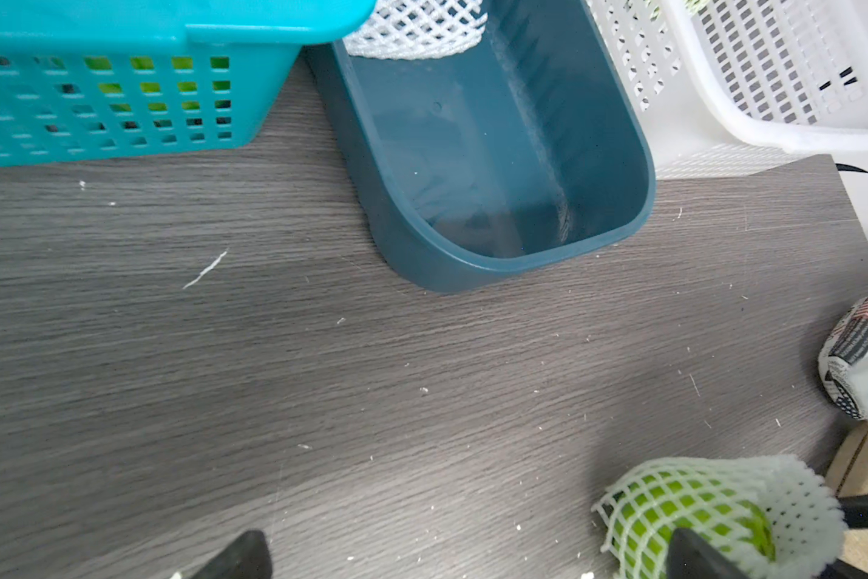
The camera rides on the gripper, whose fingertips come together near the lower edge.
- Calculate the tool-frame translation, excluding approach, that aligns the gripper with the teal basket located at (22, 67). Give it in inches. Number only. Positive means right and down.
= -4.7, -3.8
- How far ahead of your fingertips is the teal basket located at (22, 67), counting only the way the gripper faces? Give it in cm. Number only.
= 6.7
